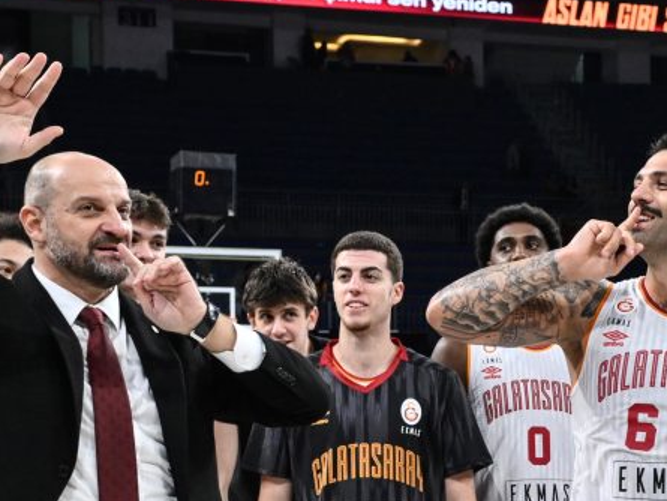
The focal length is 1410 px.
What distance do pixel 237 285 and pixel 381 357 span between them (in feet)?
28.2

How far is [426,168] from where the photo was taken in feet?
84.4

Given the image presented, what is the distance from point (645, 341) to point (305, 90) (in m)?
23.1

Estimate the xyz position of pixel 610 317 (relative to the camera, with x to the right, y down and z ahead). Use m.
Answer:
(0.88, 0.21, 4.48)

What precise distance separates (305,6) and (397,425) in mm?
23017

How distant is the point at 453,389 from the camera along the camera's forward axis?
535cm

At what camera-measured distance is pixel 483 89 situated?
28911mm

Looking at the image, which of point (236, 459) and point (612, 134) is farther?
point (612, 134)

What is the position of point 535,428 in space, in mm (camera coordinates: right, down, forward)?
(791, 695, 5505)

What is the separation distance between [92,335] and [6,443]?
397mm

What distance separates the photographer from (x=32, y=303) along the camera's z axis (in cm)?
350

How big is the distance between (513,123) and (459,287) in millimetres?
23742

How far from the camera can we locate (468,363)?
573cm

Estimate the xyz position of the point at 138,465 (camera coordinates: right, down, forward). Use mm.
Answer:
(-472, 522, 3415)

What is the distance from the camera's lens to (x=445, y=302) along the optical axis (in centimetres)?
442

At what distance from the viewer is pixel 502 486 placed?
5471mm

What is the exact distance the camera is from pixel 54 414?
3.33m

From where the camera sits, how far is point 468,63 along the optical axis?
28.8 metres

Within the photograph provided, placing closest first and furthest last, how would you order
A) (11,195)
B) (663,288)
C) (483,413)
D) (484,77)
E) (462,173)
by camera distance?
(663,288), (483,413), (11,195), (462,173), (484,77)

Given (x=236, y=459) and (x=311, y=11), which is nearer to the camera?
(x=236, y=459)

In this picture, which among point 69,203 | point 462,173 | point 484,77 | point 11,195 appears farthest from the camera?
point 484,77

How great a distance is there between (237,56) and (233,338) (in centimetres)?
2588
